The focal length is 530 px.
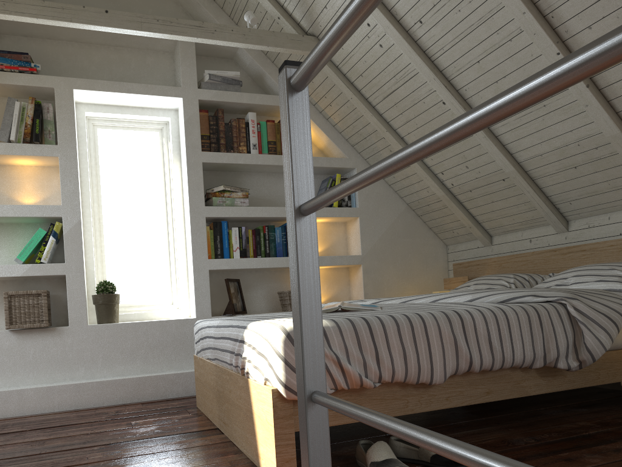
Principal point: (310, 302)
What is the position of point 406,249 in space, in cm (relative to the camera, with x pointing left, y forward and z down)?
(-67, 374, -37)

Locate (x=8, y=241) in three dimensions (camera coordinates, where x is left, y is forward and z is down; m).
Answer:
(1.72, 3.04, -0.35)

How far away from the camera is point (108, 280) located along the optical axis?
3.37m

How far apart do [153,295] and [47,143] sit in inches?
42.3

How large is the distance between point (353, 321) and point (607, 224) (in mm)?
1786

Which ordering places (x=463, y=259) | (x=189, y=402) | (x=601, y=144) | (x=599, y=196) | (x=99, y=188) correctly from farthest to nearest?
(x=463, y=259) → (x=99, y=188) → (x=189, y=402) → (x=599, y=196) → (x=601, y=144)

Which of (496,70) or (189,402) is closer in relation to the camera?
(496,70)

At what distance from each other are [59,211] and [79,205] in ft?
0.36

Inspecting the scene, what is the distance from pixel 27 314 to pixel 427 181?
2.42 meters

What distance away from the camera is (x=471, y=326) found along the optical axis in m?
1.66

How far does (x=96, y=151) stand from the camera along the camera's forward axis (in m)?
3.31

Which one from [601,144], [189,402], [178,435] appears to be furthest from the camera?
[189,402]

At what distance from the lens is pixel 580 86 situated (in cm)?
212

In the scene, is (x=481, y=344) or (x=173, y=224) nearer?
(x=481, y=344)

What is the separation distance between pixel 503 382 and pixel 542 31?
4.43ft

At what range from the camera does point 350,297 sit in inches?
150

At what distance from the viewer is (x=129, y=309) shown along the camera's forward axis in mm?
3343

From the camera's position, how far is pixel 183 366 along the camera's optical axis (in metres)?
3.17

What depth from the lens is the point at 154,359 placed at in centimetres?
311

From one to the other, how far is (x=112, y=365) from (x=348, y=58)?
2.16 metres

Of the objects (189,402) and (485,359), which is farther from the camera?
(189,402)

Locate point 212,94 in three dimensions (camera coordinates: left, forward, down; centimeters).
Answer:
(60, 327, -128)

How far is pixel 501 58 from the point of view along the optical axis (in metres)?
2.30
